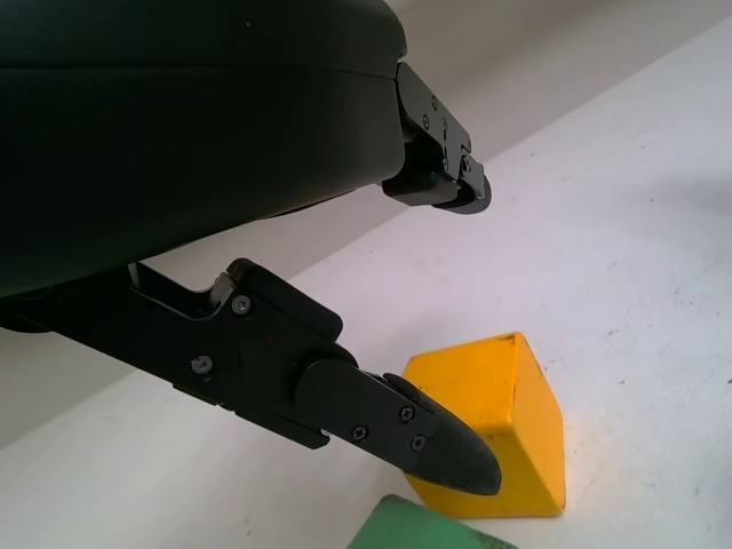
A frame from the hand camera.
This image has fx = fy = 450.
How far does the spot at [299, 235] lie from the point of view of this shot in mm? Just the number.
Answer:
497
How far back from the lens is the spot at [687, 434] in mm? Just the number.
Answer:
140
Which is the more faraway one, the spot at [623, 515] or the spot at [718, 379]?
Answer:
spot at [718, 379]
What is the depth value of the spot at [480, 117] in mm? Just the number.
Answer:
513
Tell me if the spot at [561, 101] is farther away than the spot at [20, 372]. Yes or no?
Answer:
no
Measure how far the spot at [299, 235] and the spot at [20, 372] are from each other. (Unit: mm) Just the number.
Answer:
430
